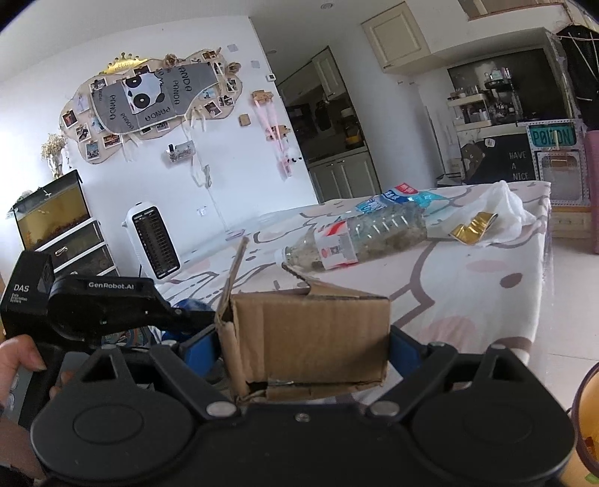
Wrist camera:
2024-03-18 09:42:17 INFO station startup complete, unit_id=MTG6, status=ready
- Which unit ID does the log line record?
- MTG6
- I need to know if the crumpled white plastic bag at (501, 210) is closer than 0.6 metres to the camera. Answer in JSON.
- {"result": true}
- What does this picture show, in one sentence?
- A black gripper holds a small cardboard box beside a table with a patterned cloth, on which lie a clear bottle and some plastic packaging, in a white-walled room.
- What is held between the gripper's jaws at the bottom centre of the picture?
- It is a small brown cardboard box with open flaps.
- I want to know how far the cardboard box at (310, 337) is from the camera. (in m) Answer in JSON.
- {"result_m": 0.113}
